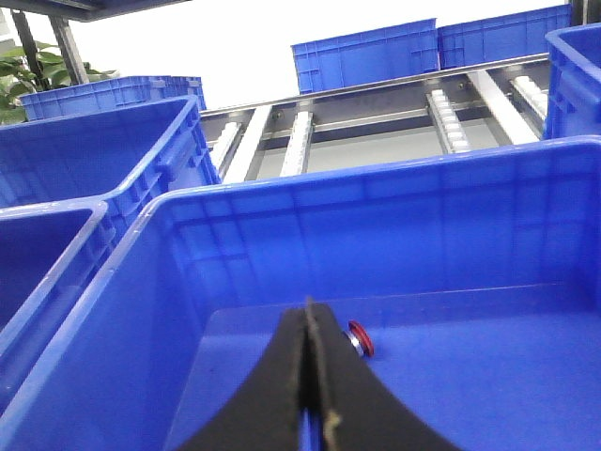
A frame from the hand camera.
[request] Tell me if point 507,120 is farther away than point 350,386.
[reply] yes
[request] Estimate depth: point 568,112.
[reply] 60.5 cm or so.
[request] distance camera point 532,248
[reply] Close to 46.1 cm.
[request] Please tell me the depth of point 99,253 as seen from the camera.
[reply] Close to 45.1 cm.
